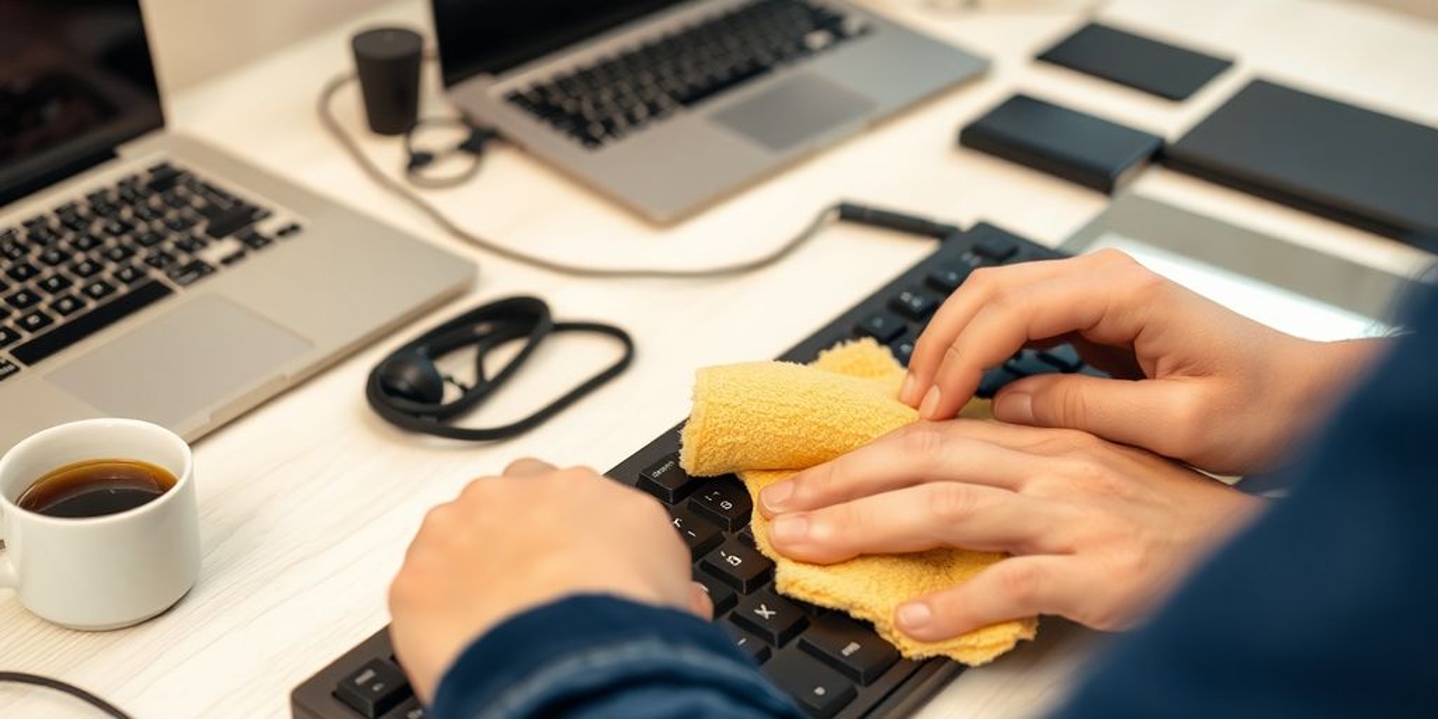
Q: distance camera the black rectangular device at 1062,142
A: 141.6 centimeters
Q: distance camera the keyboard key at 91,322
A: 119.2 centimeters
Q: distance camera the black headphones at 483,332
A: 123.8 centimeters
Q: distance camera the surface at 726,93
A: 145.3 centimeters
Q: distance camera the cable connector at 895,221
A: 134.5 centimeters
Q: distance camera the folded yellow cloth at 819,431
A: 108.4 centimeters
